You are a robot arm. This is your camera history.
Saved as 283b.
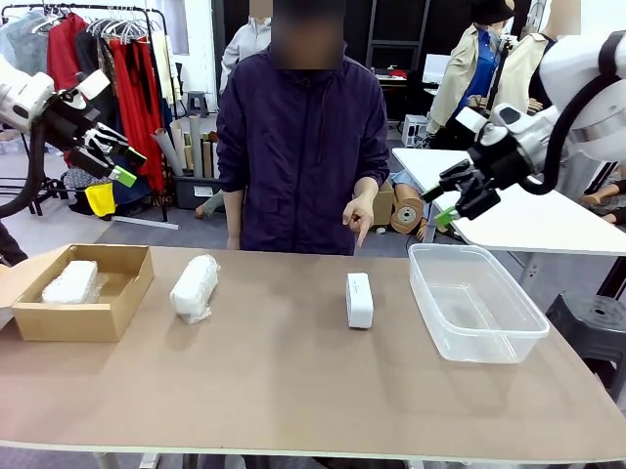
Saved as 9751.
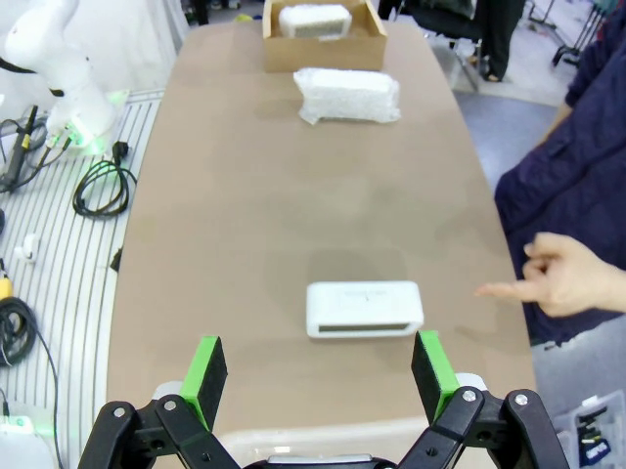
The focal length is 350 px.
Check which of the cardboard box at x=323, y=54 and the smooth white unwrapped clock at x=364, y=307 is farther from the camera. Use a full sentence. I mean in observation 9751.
Of the cardboard box at x=323, y=54 and the smooth white unwrapped clock at x=364, y=307, the more distant from the viewpoint is the cardboard box.
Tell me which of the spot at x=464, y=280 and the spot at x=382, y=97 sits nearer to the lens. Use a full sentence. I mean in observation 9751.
Of the spot at x=464, y=280 and the spot at x=382, y=97, the shallower in depth is the spot at x=464, y=280.
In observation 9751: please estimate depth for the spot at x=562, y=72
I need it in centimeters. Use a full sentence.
In camera coordinates, the spot at x=562, y=72 has a depth of 236.5 cm.
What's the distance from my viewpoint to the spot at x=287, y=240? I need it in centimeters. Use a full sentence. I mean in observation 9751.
The picture puts the spot at x=287, y=240 at a depth of 50.5 cm.
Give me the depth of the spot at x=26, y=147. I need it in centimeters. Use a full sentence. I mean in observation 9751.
The range from the camera to the spot at x=26, y=147 is 71.6 cm.
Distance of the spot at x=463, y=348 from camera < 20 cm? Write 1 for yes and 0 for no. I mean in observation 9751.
0
